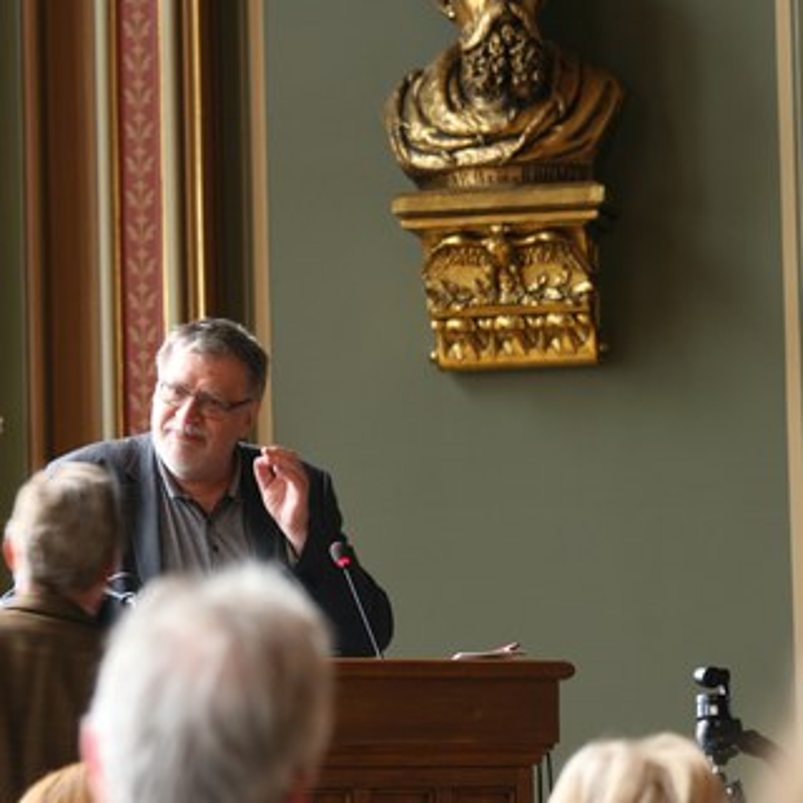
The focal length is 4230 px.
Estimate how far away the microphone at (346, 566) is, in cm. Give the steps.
Edges: (333, 542), (383, 657)
Actual size across the line of sight ~ 20.6 cm
Size in pixels = sqrt((383 - 333)**2 + (657 - 542)**2) = 125 px
Distance from the camera = focal length * actual size / size in pixels = 4230 * 20.6 / 125 = 697.1 cm
